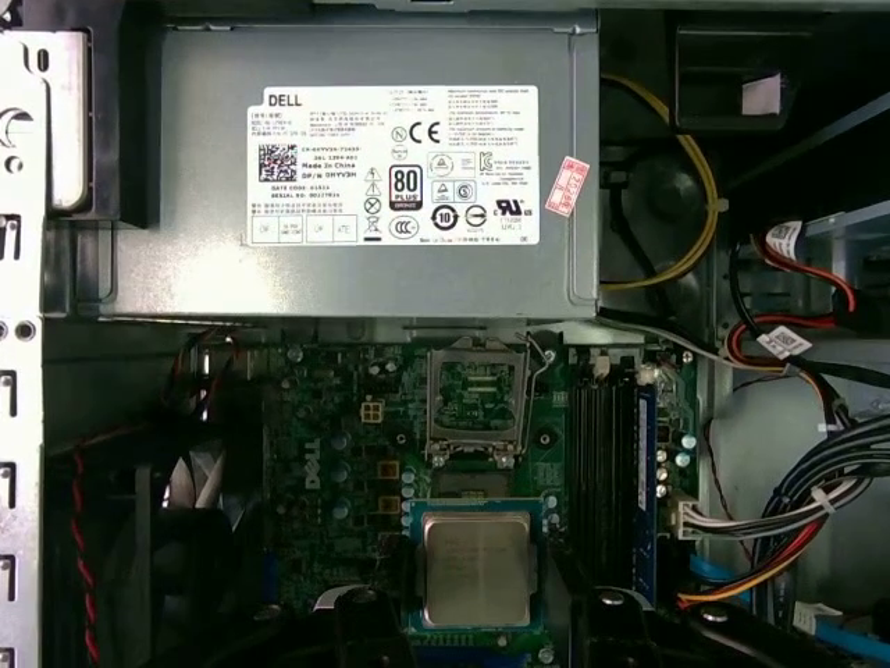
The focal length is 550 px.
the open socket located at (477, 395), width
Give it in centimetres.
4.8 centimetres
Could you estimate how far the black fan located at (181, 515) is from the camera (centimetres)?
18.5 centimetres
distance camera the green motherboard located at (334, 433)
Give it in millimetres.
285 millimetres
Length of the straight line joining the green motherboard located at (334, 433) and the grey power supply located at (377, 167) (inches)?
6.8 inches
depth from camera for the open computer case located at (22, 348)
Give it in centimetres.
13.1 centimetres
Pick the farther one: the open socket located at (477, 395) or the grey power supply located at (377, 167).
The open socket
